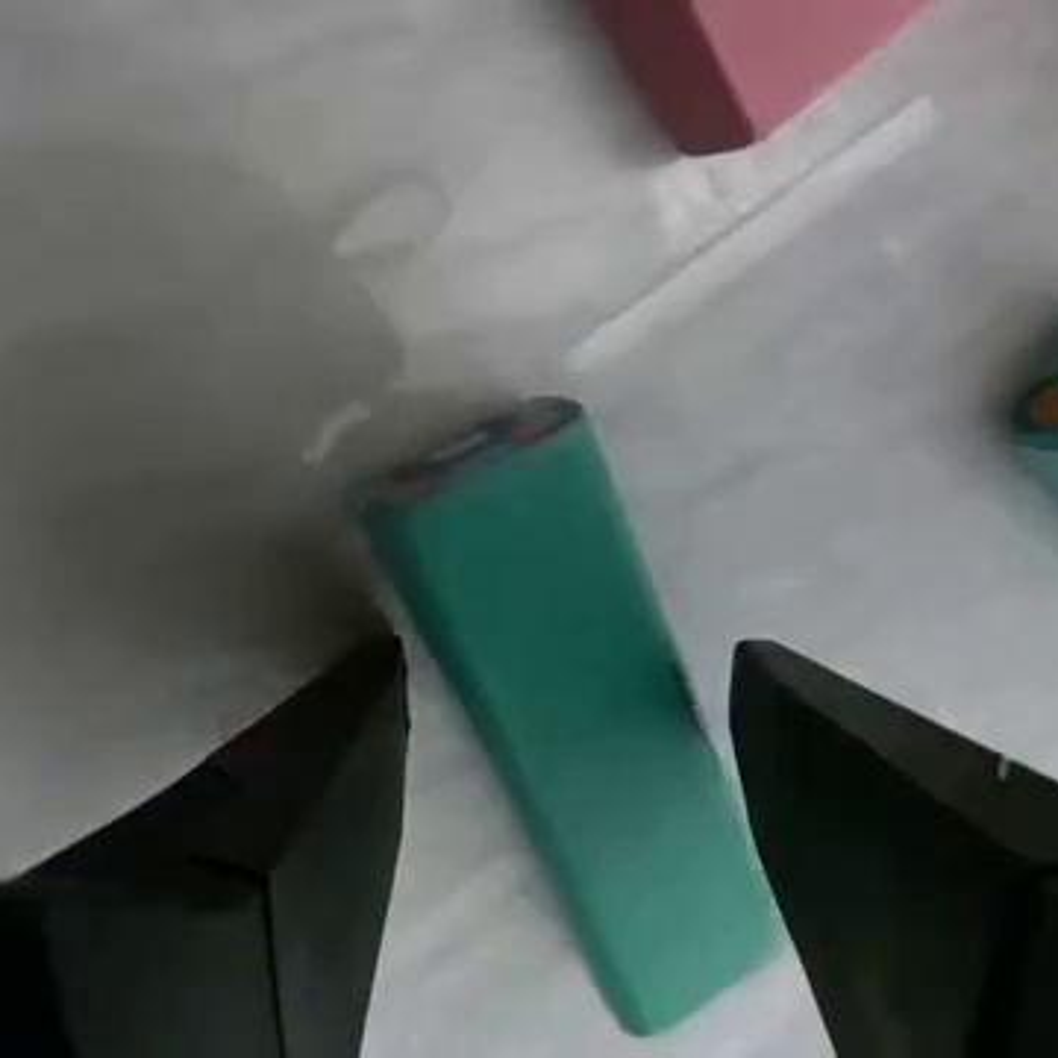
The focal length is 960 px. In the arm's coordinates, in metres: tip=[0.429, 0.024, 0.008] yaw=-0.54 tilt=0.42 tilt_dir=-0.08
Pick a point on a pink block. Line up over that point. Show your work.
Pink block: at (759, 54)
Going straight down, the gripper lands at: (558, 694)
Error right in the picture ~ 0.015 m
Error up in the picture ~ 0.068 m
Picture right, in the arm's axes = (cos(yaw), sin(yaw)) = (cos(-0.54), sin(-0.54)) = (0.858, -0.514)
Picture up, in the arm's axes = (-sin(yaw), cos(yaw)) = (0.514, 0.858)
Move = error right * picture right + error up * picture up = 0.015 * (0.858, -0.514) + 0.068 * (0.514, 0.858) = (0.048, 0.051) m
Goal = tip + move = (0.429, 0.024) + (0.048, 0.051) = (0.477, 0.075) m
Distance to move = sqrt(0.048**2 + 0.051**2) = 0.070 m
Lined up before moving (within 0.02 m)? 0.070 >= 0.02, so no
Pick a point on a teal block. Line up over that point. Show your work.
Teal block: at (559, 745)
Going straight down, the gripper lands at: (558, 694)
Error right in the picture ~ -0.004 m
Error up in the picture ~ -0.001 m
Picture right, in the arm's axes = (cos(yaw), sin(yaw)) = (cos(-0.54), sin(-0.54)) = (0.858, -0.514)
Picture up, in the arm's axes = (-sin(yaw), cos(yaw)) = (0.514, 0.858)
Move = error right * picture right + error up * picture up = -0.004 * (0.858, -0.514) + (-0.001) * (0.514, 0.858) = (-0.004, 0.001) m
Goal = tip + move = (0.429, 0.024) + (-0.004, 0.001) = (0.425, 0.025) m
Distance to move = sqrt((-0.004)**2 + 0.001**2) = 0.004 m
Lined up before moving (within 0.02 m)? 0.004 < 0.02, so yes
